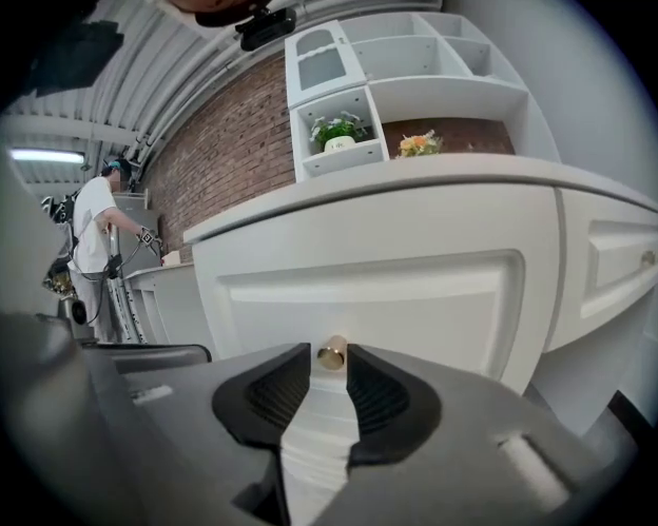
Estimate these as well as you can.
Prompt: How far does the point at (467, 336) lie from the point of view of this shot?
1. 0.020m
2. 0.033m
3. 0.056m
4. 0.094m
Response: 4

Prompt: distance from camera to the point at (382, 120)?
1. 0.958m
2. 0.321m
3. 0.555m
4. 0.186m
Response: 3

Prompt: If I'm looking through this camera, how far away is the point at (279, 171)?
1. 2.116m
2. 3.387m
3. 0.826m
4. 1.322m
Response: 3

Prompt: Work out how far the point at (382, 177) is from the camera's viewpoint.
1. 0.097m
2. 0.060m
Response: 1

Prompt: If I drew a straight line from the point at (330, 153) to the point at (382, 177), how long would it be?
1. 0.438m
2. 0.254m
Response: 1

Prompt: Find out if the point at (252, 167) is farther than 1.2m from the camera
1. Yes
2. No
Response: 2

